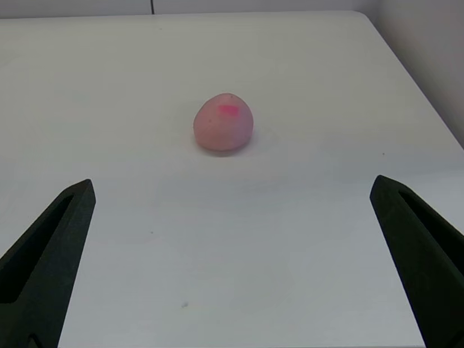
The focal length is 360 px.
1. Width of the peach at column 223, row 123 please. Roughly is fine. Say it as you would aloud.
sixty-two millimetres
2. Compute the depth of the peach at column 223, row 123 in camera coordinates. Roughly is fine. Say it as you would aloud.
three hundred fifty-nine millimetres
